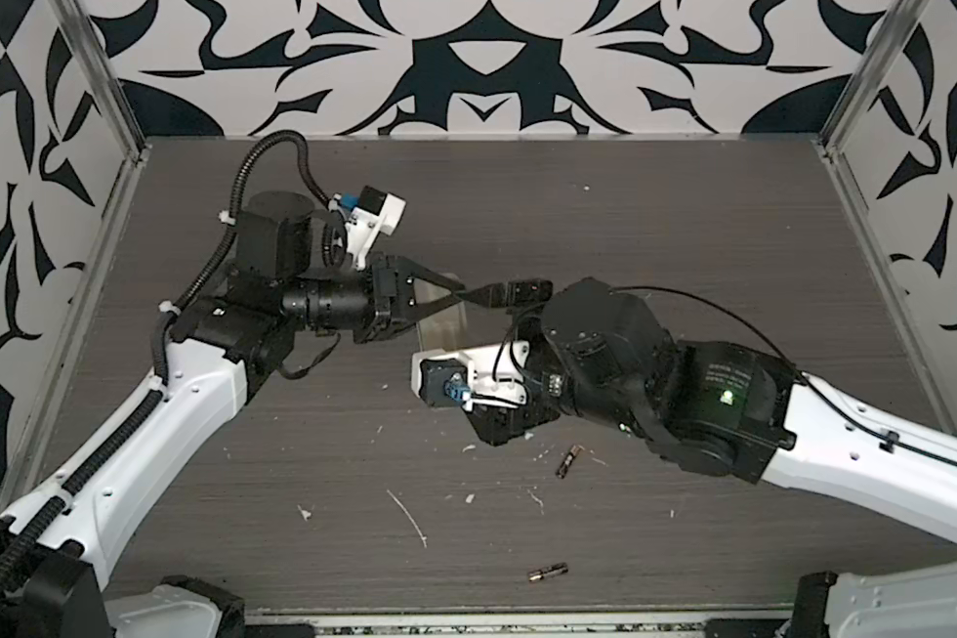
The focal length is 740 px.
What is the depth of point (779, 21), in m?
1.11
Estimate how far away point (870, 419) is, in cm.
46.3
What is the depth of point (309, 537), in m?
0.84
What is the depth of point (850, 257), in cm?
112.6
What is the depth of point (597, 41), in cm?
113.6
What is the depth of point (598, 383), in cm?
51.1
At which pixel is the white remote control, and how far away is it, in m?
(448, 329), 0.710 m
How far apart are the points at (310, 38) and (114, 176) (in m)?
0.42
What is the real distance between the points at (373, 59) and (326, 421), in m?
0.55
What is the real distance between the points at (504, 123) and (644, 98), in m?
0.23
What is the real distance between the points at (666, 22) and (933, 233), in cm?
47.6
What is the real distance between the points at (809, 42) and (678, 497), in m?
0.71
